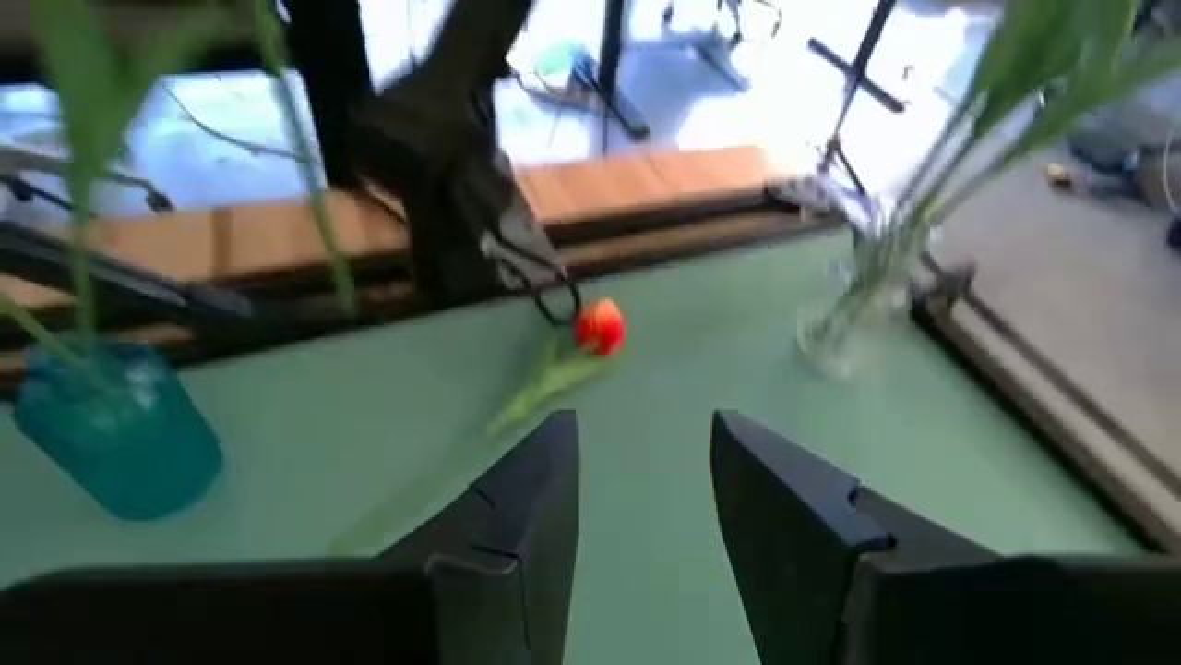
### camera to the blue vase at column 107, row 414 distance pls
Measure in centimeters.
Roughly 28.1 centimeters from the viewpoint.

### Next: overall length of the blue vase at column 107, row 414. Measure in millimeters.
Around 109 millimeters, longest side.

